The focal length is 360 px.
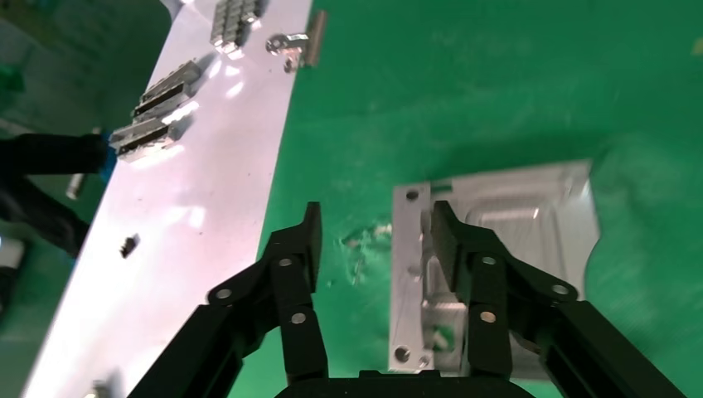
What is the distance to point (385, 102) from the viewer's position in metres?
0.298

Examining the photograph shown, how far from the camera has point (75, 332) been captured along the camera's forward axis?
522 mm

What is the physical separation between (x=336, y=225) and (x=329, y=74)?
0.156m

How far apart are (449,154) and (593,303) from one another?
0.407ft

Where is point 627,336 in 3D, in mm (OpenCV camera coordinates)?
(135, 65, 175)

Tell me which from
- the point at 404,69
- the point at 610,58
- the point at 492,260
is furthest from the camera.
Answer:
the point at 404,69

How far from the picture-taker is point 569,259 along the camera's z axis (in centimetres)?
19.7

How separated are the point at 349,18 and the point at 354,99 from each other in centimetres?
10.7

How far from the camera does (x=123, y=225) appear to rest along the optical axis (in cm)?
57.1

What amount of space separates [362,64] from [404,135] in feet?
0.312

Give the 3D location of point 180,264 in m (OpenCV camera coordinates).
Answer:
(-0.232, 0.083, 0.485)

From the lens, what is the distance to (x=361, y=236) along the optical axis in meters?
0.257

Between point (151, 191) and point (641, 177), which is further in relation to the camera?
point (151, 191)

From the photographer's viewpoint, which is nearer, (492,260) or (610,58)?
(492,260)

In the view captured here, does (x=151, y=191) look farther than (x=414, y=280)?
Yes

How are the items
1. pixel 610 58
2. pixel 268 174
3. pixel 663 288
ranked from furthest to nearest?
pixel 268 174
pixel 610 58
pixel 663 288

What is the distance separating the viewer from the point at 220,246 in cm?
46.7

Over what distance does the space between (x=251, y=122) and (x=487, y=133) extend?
1.268 feet

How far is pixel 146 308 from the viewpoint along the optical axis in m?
0.480

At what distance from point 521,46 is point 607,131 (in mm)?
93

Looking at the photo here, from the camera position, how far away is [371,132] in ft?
0.955

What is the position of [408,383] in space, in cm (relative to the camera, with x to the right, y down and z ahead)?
(1.1, 3.6, 7.2)

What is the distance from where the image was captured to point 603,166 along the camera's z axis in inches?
8.28
